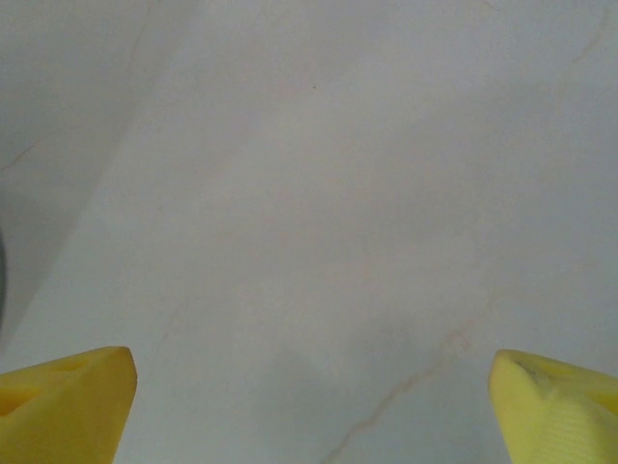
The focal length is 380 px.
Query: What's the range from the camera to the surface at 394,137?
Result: approximately 19 cm
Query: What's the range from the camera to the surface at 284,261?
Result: approximately 18 cm
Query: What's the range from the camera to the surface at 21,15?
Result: approximately 27 cm
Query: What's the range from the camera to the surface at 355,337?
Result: approximately 16 cm
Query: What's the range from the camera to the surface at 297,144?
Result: approximately 20 cm
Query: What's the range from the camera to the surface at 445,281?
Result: approximately 16 cm
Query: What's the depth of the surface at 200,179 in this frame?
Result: approximately 20 cm
